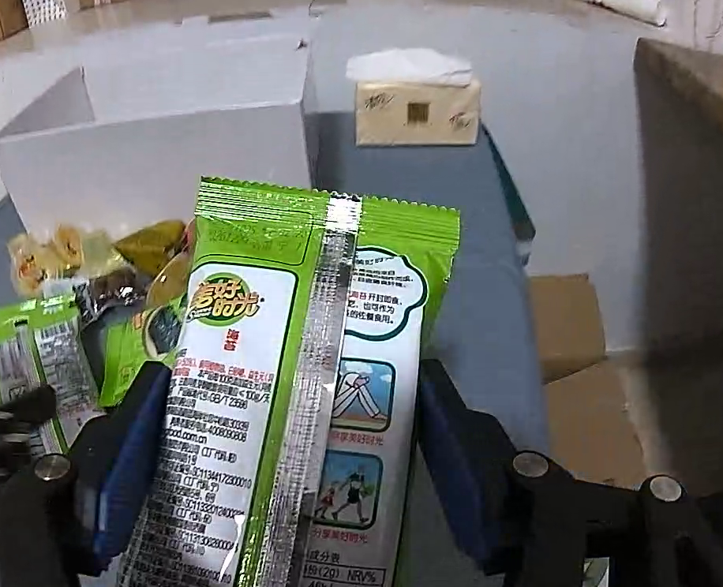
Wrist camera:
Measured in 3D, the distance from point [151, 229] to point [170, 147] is three inches.
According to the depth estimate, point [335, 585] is four inches from the camera.
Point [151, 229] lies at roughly fourteen inches from the camera.
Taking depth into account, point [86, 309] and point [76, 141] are five inches apart.
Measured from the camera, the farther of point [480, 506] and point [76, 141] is point [76, 141].
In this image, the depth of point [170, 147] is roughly thirteen inches.
